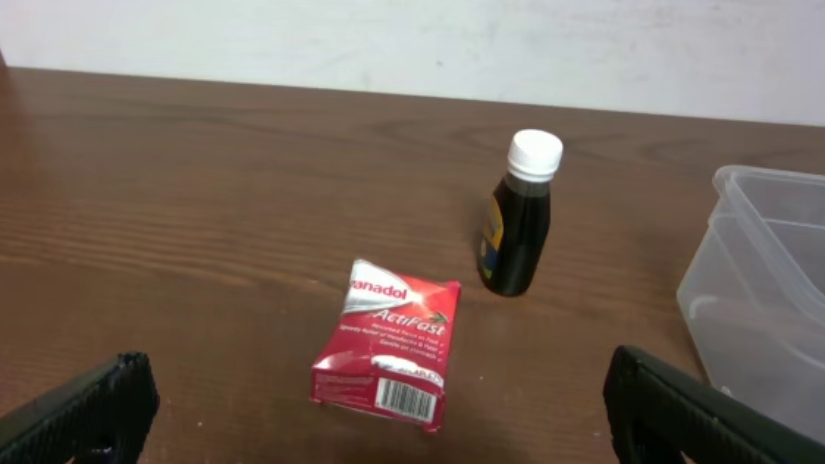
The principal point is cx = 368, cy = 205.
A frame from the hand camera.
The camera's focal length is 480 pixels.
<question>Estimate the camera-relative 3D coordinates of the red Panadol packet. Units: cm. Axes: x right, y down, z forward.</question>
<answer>(0.6, 8.2, 24.0)</answer>
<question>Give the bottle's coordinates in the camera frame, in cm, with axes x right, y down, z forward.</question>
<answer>(9.0, 1.9, 29.6)</answer>
